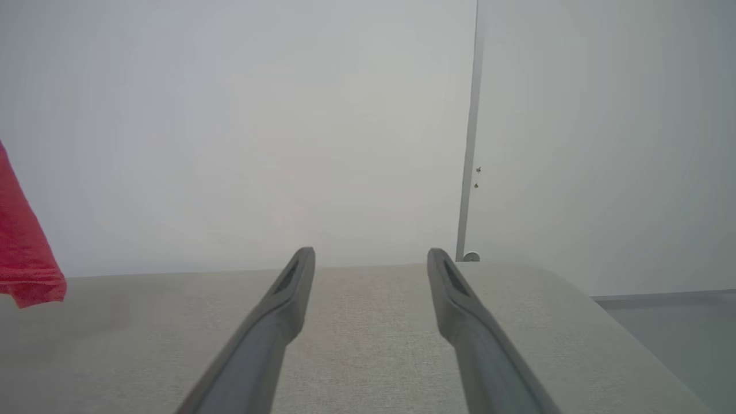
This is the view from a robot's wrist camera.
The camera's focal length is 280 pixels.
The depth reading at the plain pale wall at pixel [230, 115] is 53 cm.
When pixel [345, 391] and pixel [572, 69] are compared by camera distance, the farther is pixel [572, 69].
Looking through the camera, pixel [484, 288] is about 42 cm away.
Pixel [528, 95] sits 58 cm from the camera.
